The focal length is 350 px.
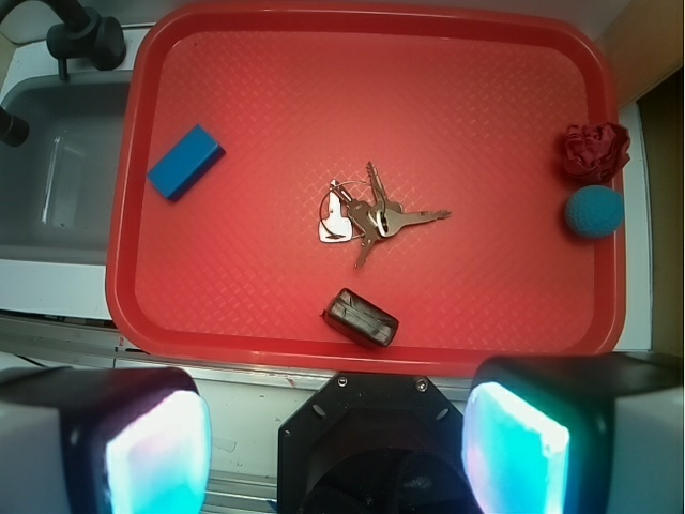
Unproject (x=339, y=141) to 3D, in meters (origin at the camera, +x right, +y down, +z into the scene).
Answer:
(0.012, -0.100, 0.294)

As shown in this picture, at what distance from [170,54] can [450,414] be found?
39.1cm

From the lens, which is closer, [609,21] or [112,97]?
[609,21]

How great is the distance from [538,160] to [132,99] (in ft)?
1.158

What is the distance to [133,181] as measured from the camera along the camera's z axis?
0.297 meters

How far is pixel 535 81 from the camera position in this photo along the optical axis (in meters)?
0.290

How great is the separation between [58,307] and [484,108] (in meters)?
0.416

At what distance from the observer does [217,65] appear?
309 millimetres

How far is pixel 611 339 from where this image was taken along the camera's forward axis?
0.259 metres

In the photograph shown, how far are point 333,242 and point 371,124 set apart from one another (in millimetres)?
105

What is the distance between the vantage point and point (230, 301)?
288mm

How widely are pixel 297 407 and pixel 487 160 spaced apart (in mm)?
254

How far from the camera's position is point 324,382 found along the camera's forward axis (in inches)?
10.99

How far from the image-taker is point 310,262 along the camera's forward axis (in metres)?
0.285

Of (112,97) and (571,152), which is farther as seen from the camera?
(112,97)

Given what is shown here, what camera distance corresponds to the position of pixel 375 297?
280mm

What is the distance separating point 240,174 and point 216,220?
0.143 feet

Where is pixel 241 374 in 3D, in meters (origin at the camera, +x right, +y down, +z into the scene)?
(-0.067, 0.090, 0.281)

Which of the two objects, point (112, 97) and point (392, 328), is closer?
point (392, 328)

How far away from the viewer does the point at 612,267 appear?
0.860 feet

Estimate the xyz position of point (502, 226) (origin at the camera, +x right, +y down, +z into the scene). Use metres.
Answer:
(0.143, -0.029, 0.280)
